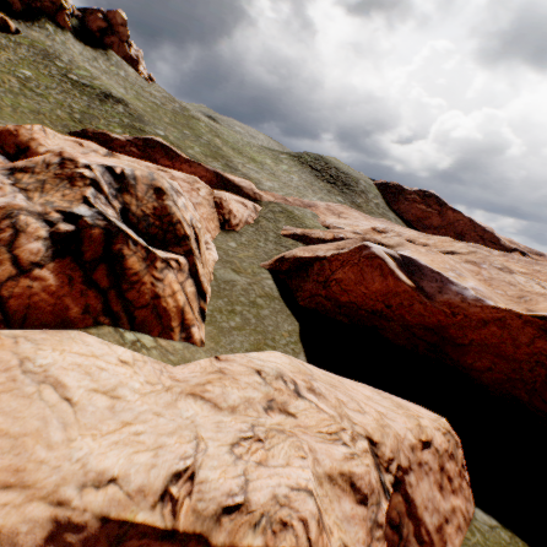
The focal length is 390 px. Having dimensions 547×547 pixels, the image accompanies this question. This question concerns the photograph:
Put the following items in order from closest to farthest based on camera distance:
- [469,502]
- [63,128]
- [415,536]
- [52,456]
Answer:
1. [52,456]
2. [415,536]
3. [469,502]
4. [63,128]

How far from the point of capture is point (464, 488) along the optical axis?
16840mm

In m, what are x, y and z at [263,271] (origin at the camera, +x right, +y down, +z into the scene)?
(-0.70, -0.26, 27.72)

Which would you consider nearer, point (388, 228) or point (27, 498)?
point (27, 498)

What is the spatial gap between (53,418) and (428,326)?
20.1 meters

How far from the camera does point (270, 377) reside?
46.4 ft

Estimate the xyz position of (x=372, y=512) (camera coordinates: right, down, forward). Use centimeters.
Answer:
(272, 643, 1148)

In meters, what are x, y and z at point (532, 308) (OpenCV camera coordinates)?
(15.07, 1.93, 22.84)

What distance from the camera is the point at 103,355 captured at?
12.8m

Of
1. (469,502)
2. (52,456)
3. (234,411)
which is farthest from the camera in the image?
(469,502)

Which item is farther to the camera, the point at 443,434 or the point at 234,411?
the point at 443,434

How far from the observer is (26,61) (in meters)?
42.1

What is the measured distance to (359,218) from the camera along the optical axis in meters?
47.1

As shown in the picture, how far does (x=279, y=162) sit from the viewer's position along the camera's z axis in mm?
60529

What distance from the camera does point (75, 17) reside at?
58.8m

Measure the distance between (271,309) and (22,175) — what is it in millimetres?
14312

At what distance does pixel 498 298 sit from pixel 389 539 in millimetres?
18020

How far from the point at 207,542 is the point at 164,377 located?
5813mm

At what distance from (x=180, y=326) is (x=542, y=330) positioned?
19159 mm

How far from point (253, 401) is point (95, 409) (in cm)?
456

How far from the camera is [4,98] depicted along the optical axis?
3304 centimetres

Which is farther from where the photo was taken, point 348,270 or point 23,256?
point 348,270

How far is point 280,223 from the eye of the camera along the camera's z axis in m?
36.2
